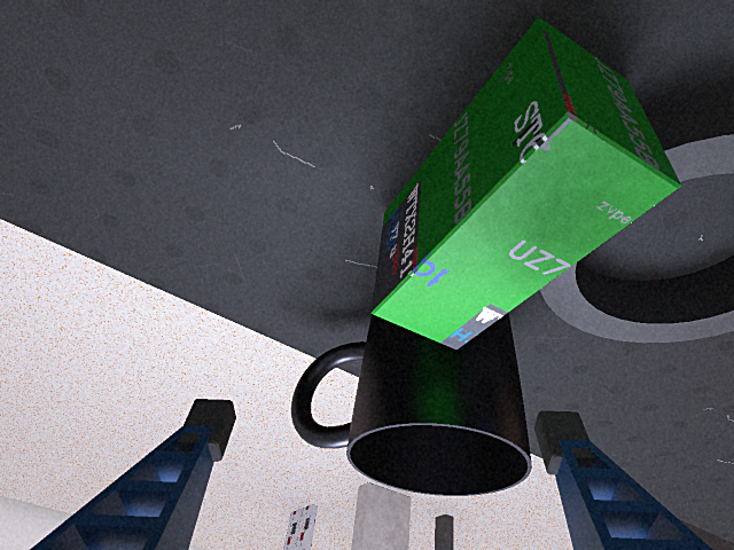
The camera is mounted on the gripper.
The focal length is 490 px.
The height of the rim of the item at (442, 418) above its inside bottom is 3.0 in.
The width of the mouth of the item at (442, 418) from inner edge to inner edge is 2.8 in.
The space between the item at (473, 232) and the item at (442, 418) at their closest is 0.5 in.
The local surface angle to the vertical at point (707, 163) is 90°.
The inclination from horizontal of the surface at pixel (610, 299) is 90°.
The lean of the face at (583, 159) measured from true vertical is 90°.
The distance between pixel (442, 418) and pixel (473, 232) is 2.9 in.
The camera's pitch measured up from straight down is 48°.
